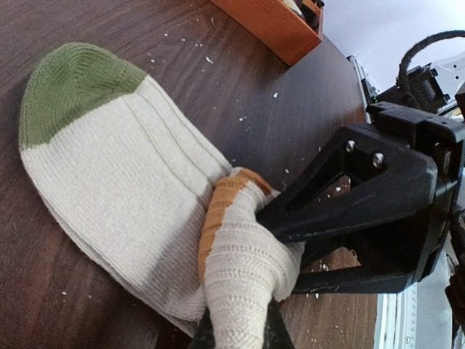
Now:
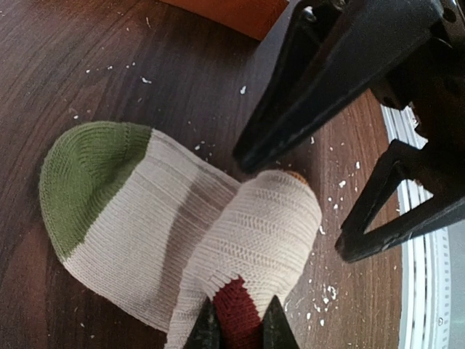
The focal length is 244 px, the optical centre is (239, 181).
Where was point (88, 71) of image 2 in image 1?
[166, 35]
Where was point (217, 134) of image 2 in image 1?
[255, 116]
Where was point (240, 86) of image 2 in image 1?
[273, 91]
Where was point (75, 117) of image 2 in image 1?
[152, 61]
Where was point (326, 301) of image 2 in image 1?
hidden
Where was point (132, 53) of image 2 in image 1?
[200, 37]
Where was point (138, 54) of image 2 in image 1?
[204, 40]
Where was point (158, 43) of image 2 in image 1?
[219, 39]
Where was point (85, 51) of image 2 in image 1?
[164, 20]
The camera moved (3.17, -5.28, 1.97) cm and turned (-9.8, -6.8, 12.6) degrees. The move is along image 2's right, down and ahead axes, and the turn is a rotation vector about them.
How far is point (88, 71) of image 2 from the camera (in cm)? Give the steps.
In image 1: (166, 35)
Lens distortion: too large to triangulate
Depth by eye ≈ 12.1 cm
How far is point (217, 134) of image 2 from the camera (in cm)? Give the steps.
In image 1: (255, 116)
Lens distortion: small
With the camera's turn undone = (255, 116) rotated by (9.8, 6.8, -12.6) degrees = (266, 62)
Shift in y = 62 - 134 = -72 px
Pixels from centre = 62 - 181 = -119 px
Depth = (focal length · move down - pixels from centre · move ahead) / shift = (244 · (-5.28) - (-119) · 1.97) / (-72) = (-1288.32 - (-234.43)) / (-72) = -1053.89 / (-72) = 14.6 cm
